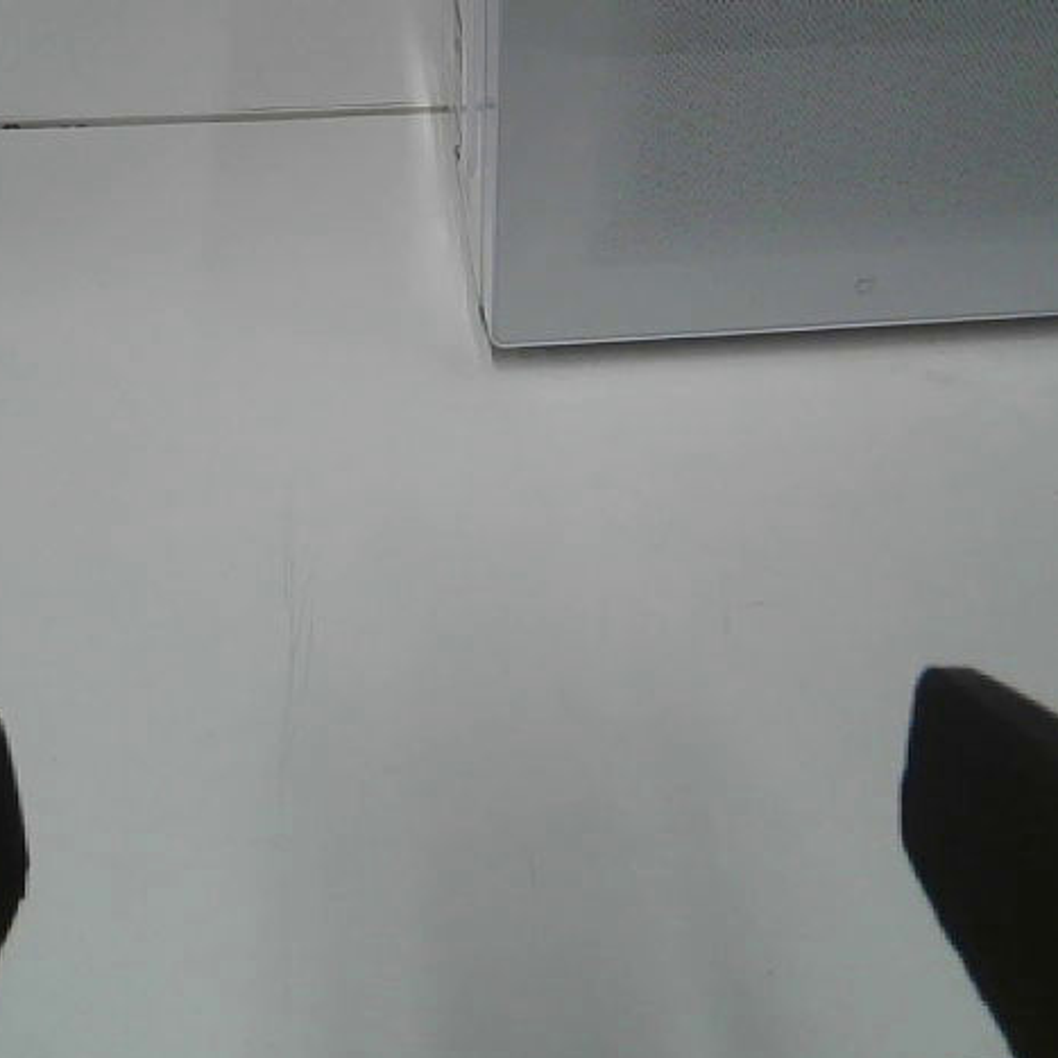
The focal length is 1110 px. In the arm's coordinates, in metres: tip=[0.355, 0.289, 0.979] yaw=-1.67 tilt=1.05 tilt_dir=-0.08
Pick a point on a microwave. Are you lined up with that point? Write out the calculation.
Microwave: at (683, 168)
Where the gripper would land if it went straight down: below the picture
Offset right in the picture ≈ 0.085 m
Offset up in the picture ≈ 0.340 m
Picture right, in the arm's axes = (cos(yaw), sin(yaw)) = (cos(-1.67), sin(-1.67)) = (-0.099, -0.995)
Picture up, in the arm's axes = (-sin(yaw), cos(yaw)) = (0.995, -0.099)
Move = offset right × picture right + offset up × picture up = 0.085 × (-0.099, -0.995) + 0.340 × (0.995, -0.099) = (0.330, -0.118) m
Goal = tip + move = (0.355, 0.289) + (0.330, -0.118) = (0.685, 0.171) m
Distance to move = √(0.330² + (-0.118)²) = 0.350 m
Lined up (within 0.02 m)? 0.350 ≥ 0.02, so no
